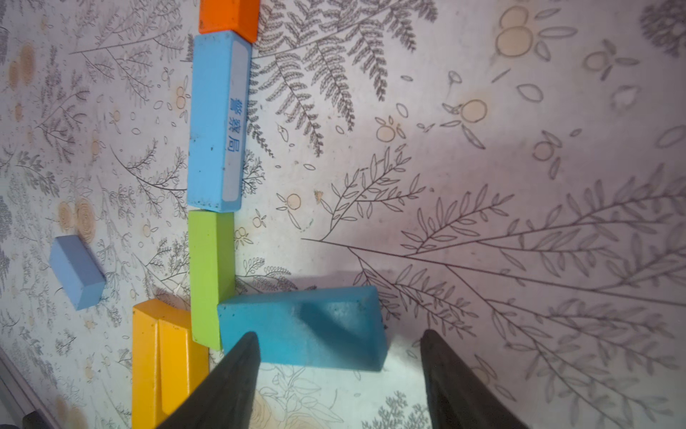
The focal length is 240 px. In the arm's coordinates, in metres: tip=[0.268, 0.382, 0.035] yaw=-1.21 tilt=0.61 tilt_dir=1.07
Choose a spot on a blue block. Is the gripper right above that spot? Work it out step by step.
Blue block: pixel (315, 328)
Where the gripper would land: (348, 337)
Error right in the picture: about -0.016 m
Error up in the picture: about 0.001 m
Picture right, in the arm's axes = (cos(yaw), sin(yaw)) = (cos(-1.21), sin(-1.21)) = (0.353, -0.936)
Picture up, in the arm's axes = (-sin(yaw), cos(yaw)) = (0.936, 0.353)
Move = error right * picture right + error up * picture up = -0.016 * (0.353, -0.936) + 0.001 * (0.936, 0.353) = (-0.005, 0.015) m
Target = tip + move = (0.268, 0.382) + (-0.005, 0.015) = (0.263, 0.397) m
Distance to move = sqrt((-0.005)^2 + 0.015^2) = 0.016 m
Lined up (within 0.02 m)? 0.016 < 0.02, so yes
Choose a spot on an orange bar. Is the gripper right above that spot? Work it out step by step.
Orange bar: pixel (234, 15)
Where the gripper would land: (348, 337)
Error right in the picture: about -0.059 m
Error up in the picture: about 0.139 m
Picture right, in the arm's axes = (cos(yaw), sin(yaw)) = (cos(-1.21), sin(-1.21)) = (0.353, -0.936)
Picture up, in the arm's axes = (-sin(yaw), cos(yaw)) = (0.936, 0.353)
Move = error right * picture right + error up * picture up = -0.059 * (0.353, -0.936) + 0.139 * (0.936, 0.353) = (0.109, 0.104) m
Target = tip + move = (0.268, 0.382) + (0.109, 0.104) = (0.377, 0.486) m
Distance to move = sqrt(0.109^2 + 0.104^2) = 0.151 m
Lined up (within 0.02 m)? 0.151 >= 0.02, so no
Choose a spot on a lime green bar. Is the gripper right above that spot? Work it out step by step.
Lime green bar: pixel (210, 227)
Where the gripper would land: (348, 337)
Error right in the picture: about -0.082 m
Error up in the picture: about 0.041 m
Picture right, in the arm's axes = (cos(yaw), sin(yaw)) = (cos(-1.21), sin(-1.21)) = (0.353, -0.936)
Picture up, in the arm's axes = (-sin(yaw), cos(yaw)) = (0.936, 0.353)
Move = error right * picture right + error up * picture up = -0.082 * (0.353, -0.936) + 0.041 * (0.936, 0.353) = (0.009, 0.091) m
Target = tip + move = (0.268, 0.382) + (0.009, 0.091) = (0.277, 0.473) m
Distance to move = sqrt(0.009^2 + 0.091^2) = 0.091 m
Lined up (within 0.02 m)? 0.091 >= 0.02, so no
